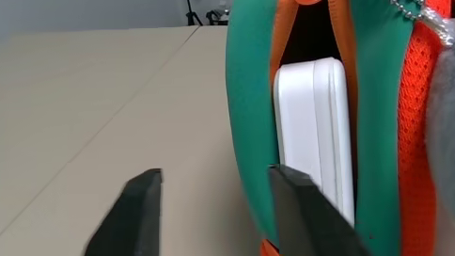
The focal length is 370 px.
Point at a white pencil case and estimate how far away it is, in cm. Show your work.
Pixel: (316, 139)
Endpoints: (278, 146), (349, 140)
Size in the image = sqrt((349 - 278)^2 + (146 - 140)^2) = 71 px
Actual size ≈ 3.0 cm
Depth = focal length * actual size / size in the image = 370 * 3.0 / 71 = 15.6 cm
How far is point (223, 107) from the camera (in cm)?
49.7
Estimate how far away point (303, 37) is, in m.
0.171
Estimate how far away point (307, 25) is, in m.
0.168
